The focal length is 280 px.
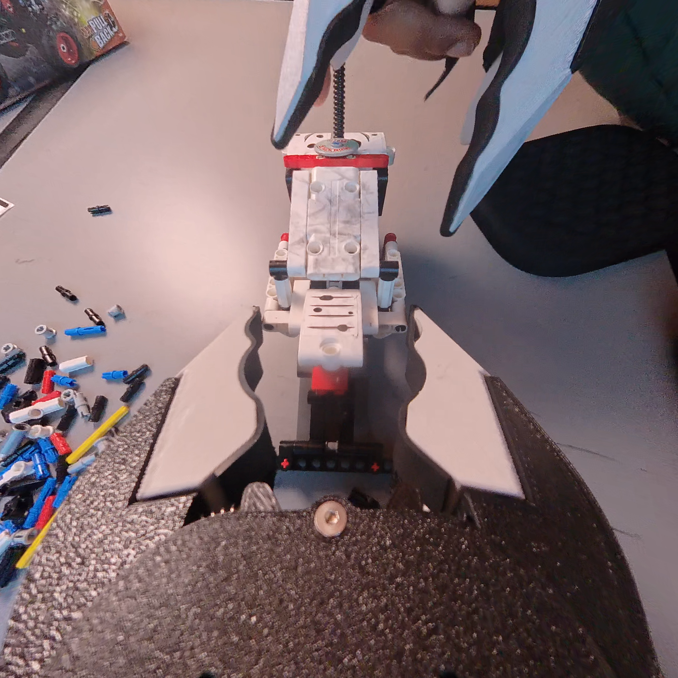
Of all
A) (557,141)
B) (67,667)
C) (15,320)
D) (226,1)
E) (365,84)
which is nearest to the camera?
(67,667)

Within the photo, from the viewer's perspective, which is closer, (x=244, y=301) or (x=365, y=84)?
(x=244, y=301)

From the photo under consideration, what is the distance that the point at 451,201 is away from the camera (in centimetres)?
12.0

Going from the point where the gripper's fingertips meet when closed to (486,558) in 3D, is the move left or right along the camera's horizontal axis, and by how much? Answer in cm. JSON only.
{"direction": "right", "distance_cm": 2.5}

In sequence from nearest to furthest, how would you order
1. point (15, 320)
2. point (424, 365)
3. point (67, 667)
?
1. point (67, 667)
2. point (424, 365)
3. point (15, 320)

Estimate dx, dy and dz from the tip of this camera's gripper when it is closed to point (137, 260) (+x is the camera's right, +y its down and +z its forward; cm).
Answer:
(-15.9, -4.7, 7.2)

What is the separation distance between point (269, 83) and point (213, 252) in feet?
0.762

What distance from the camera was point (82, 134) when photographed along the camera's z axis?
0.937 ft

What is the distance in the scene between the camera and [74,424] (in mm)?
177

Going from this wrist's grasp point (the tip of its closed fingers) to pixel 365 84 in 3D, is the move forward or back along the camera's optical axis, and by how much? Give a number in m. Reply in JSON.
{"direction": "forward", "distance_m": 0.157}

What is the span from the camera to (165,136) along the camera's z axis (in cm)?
28.3

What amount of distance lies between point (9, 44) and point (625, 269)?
0.593 metres

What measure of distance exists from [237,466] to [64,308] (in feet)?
0.769

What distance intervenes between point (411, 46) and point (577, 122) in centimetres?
24.2

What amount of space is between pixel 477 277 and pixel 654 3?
18.9cm

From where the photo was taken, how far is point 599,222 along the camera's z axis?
206 mm

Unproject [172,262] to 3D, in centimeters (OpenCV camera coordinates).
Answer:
(-13.1, -6.0, 22.4)

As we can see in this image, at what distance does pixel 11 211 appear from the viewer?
24.6 centimetres

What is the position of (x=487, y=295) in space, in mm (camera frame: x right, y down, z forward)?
(109, -32, 208)

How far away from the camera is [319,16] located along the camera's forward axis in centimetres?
9.7

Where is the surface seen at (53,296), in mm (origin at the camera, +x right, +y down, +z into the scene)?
(-214, -32, 213)

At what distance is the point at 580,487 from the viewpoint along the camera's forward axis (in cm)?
6.1

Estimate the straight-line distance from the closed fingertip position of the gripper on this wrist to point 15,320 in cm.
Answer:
24.0

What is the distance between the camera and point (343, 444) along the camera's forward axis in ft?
0.506

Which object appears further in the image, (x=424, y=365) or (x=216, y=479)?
(x=424, y=365)

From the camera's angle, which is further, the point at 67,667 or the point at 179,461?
the point at 179,461

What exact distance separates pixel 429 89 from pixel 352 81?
84mm
